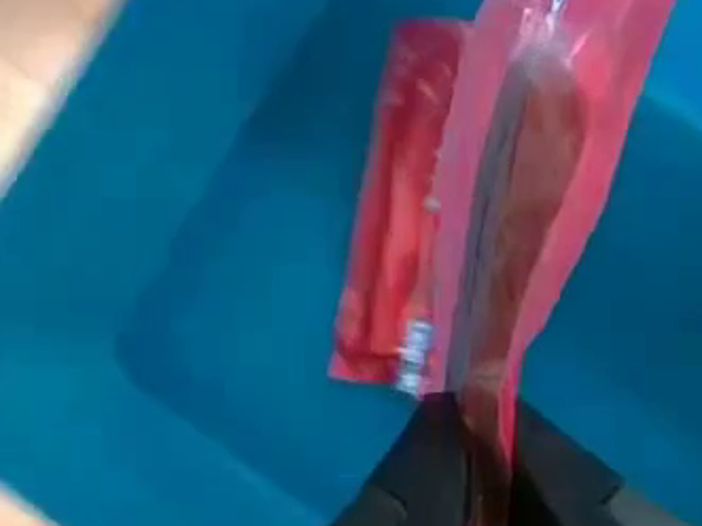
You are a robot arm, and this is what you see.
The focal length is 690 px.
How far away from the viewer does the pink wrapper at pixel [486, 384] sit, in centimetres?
Approximately 8.6 centimetres.

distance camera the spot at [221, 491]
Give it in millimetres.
Approximately 197 millimetres.

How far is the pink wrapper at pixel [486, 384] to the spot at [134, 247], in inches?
Approximately 5.9 inches.

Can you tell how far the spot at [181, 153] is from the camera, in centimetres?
Approximately 20.5 centimetres.

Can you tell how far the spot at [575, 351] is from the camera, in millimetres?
Approximately 202 millimetres.

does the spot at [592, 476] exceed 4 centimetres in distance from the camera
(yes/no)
Yes.

